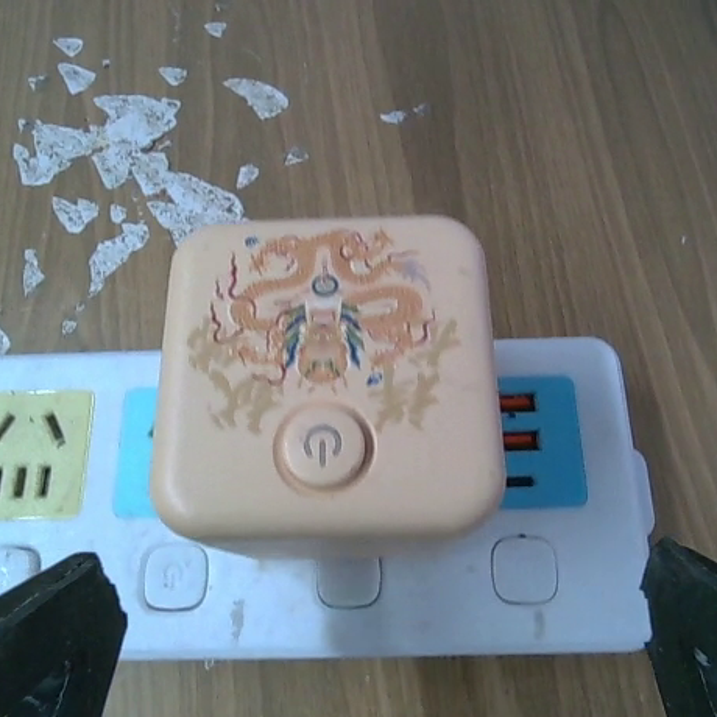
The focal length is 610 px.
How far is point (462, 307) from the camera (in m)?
0.102
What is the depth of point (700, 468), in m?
0.180
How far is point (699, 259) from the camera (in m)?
0.202
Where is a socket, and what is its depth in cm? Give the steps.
Location: (25, 448)
Edge pixels: (22, 393), (22, 518)
Apparent span = 518 - 393 = 125 px
Actual span ≈ 3.3 cm
Distance = focal length · actual span / apparent span = 610 · 3.3 / 125 = 16.1 cm
